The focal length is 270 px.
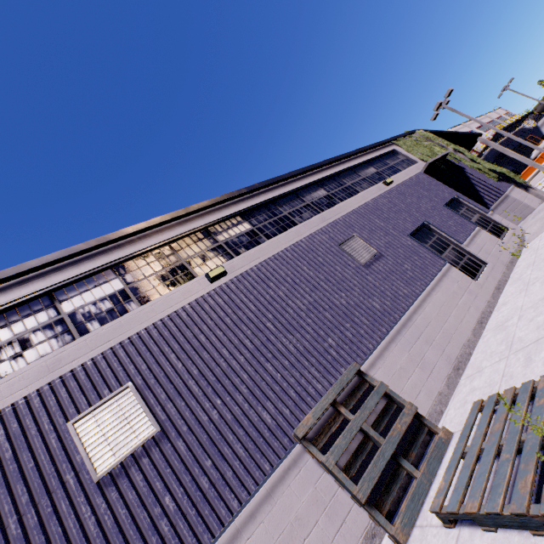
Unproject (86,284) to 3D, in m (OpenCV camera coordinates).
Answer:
(-4.10, 0.27, 6.01)

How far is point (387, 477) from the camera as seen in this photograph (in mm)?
4645

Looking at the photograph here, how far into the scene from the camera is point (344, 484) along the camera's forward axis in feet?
13.5

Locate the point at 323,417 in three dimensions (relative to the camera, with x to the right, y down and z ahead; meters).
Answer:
(0.96, 2.71, 5.06)

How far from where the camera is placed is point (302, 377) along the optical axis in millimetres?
5469

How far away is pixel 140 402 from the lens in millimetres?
4602

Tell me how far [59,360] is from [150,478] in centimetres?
258

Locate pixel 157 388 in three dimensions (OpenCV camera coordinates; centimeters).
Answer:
(-203, 207, 482)

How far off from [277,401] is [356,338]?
2.40 m

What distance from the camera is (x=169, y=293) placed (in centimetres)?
611

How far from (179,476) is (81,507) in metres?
1.28

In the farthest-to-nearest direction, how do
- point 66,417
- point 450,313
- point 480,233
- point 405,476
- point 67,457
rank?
point 480,233 > point 450,313 > point 405,476 > point 66,417 > point 67,457

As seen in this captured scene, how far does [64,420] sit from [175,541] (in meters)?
2.43

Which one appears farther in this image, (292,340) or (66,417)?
(292,340)

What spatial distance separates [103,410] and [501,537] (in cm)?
531

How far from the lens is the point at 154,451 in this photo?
424 cm

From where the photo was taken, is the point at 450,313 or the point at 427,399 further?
the point at 450,313

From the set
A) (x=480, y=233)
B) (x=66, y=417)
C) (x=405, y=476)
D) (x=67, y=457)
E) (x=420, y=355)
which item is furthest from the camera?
(x=480, y=233)

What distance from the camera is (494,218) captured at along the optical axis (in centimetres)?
1164

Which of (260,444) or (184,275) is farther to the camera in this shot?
(184,275)

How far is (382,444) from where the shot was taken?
14.7 ft

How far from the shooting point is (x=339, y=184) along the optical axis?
36.7 ft

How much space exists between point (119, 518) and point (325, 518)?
2943 mm
